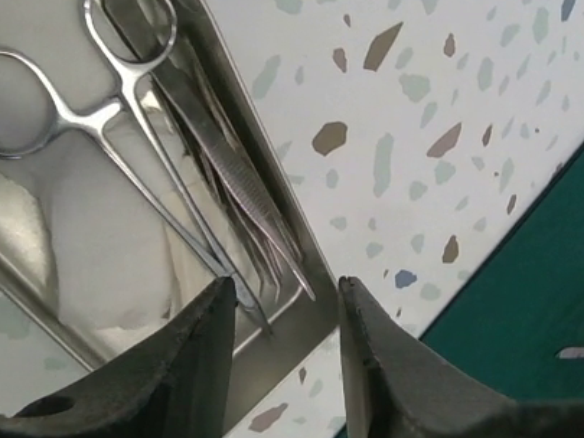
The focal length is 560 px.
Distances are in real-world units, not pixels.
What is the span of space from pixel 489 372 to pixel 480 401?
0.375m

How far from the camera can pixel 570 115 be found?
1.161 feet

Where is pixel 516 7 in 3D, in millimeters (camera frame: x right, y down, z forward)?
(116, -109, 279)

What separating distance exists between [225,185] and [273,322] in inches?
3.18

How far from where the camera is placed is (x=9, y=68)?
0.497ft

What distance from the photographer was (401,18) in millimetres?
235

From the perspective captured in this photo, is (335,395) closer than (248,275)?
No

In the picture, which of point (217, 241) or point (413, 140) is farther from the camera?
point (413, 140)

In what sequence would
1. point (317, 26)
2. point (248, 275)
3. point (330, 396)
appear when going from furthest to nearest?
point (330, 396)
point (248, 275)
point (317, 26)

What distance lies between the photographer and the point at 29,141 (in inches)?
6.42

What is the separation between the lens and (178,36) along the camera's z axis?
17.4cm

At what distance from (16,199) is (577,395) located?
57.5 centimetres

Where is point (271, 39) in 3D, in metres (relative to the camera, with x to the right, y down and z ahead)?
(-0.007, -0.065, 0.202)

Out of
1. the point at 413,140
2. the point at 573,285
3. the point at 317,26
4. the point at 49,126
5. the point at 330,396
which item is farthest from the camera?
the point at 573,285

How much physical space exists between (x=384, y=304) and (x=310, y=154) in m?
0.112

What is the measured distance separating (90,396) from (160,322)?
0.143 m

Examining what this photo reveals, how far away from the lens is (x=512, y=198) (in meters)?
0.348

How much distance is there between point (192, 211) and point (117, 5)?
75 millimetres

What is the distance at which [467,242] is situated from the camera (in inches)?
13.20

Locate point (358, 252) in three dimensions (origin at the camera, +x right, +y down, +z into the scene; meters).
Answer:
(0.033, 0.016, 0.277)

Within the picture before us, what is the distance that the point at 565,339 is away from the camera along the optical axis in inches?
19.14

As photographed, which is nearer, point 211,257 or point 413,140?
point 211,257

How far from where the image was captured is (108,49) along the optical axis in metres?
0.163
